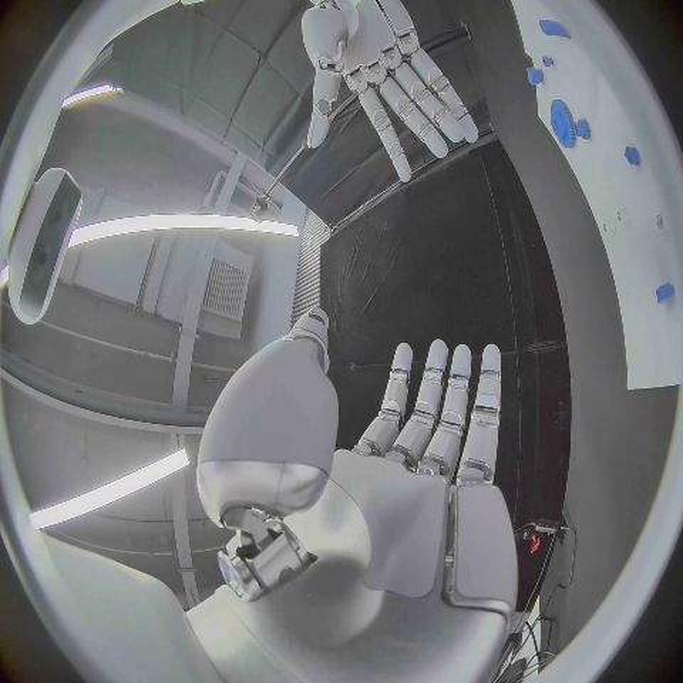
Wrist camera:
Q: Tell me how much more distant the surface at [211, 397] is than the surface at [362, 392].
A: 87 cm.
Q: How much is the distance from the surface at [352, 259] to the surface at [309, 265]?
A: 64 cm.
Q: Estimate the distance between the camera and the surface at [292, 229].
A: 167 cm.
